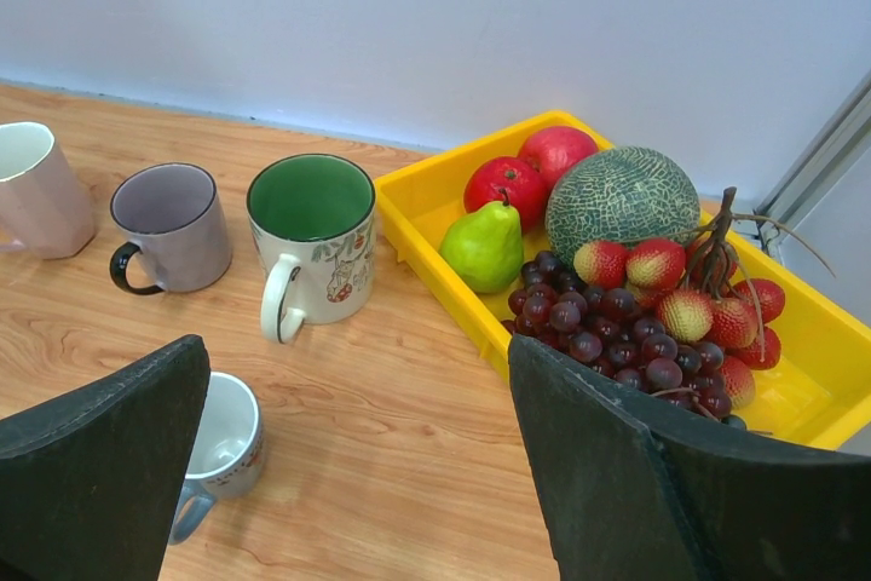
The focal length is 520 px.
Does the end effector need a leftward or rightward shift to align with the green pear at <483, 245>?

I'm going with right.

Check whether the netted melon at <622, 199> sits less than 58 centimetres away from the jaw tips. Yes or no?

yes

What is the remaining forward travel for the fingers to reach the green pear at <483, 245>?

Still 22.3 centimetres.

